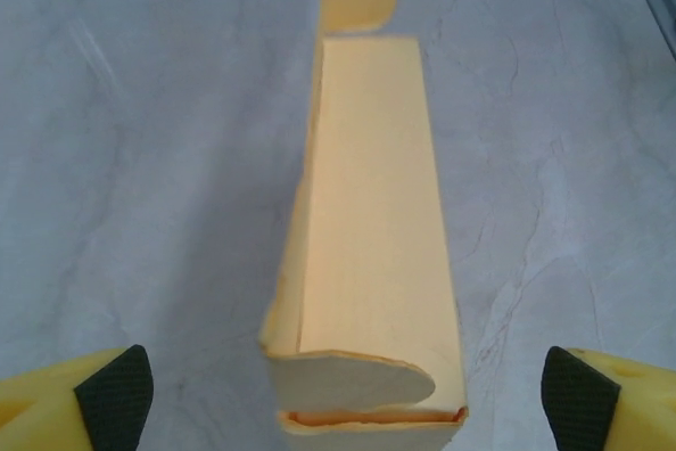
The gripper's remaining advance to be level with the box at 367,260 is three centimetres.
